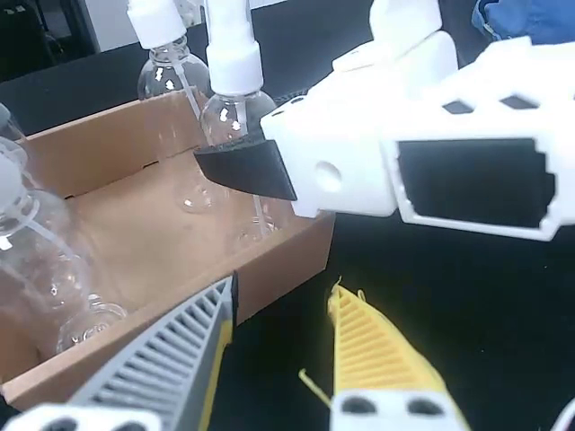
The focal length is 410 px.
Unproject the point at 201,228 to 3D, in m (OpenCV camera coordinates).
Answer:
(-0.051, 0.012, 0.276)

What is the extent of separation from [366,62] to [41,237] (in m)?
0.13

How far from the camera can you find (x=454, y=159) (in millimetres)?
90

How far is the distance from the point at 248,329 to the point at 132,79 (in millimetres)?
313

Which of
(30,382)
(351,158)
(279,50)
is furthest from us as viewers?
(279,50)

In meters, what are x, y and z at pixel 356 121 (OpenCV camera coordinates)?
(0.021, -0.023, 0.106)

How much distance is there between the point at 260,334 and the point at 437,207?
0.501ft

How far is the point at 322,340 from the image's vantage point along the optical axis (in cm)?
22.5

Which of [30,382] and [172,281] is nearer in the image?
[30,382]

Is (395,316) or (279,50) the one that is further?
(279,50)

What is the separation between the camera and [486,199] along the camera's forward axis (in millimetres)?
91

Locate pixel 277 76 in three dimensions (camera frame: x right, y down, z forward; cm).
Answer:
(0.0, -14.1, 42.8)

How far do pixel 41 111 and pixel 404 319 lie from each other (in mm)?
365

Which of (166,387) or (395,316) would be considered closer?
(166,387)

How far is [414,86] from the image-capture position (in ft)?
0.39

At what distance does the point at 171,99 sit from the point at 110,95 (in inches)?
8.74

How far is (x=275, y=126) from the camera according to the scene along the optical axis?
0.13m

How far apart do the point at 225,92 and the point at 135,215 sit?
0.14 metres

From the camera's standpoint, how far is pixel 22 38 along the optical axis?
54.98 inches

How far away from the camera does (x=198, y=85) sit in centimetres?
22.0

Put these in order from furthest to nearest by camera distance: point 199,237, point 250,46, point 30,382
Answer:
point 199,237 > point 250,46 > point 30,382

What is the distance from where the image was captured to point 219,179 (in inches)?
6.55

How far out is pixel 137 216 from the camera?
285mm
